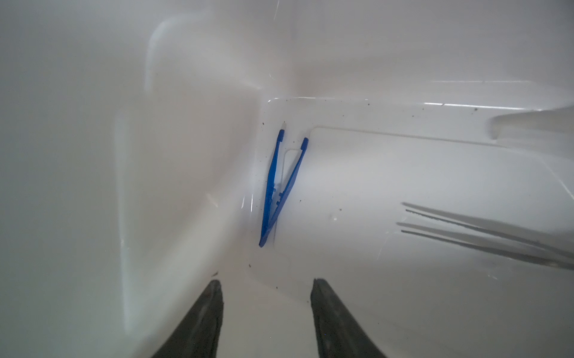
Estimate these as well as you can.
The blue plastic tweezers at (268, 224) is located 105 mm from the end effector's fingertips.
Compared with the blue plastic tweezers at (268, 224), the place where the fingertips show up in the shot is lower.
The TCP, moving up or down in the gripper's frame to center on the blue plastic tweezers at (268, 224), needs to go 40 mm down.
